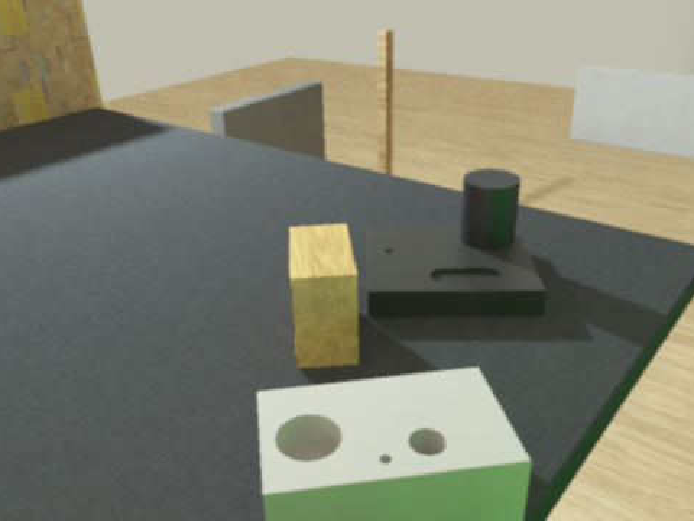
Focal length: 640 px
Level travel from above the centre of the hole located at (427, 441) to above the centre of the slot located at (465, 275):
223 mm
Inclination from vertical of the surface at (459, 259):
90 deg
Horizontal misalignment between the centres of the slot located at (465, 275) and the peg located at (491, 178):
75 mm
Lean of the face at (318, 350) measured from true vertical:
0 deg
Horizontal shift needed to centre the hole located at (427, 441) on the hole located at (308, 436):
62 mm
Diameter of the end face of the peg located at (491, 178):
49 mm
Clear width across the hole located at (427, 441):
20 mm
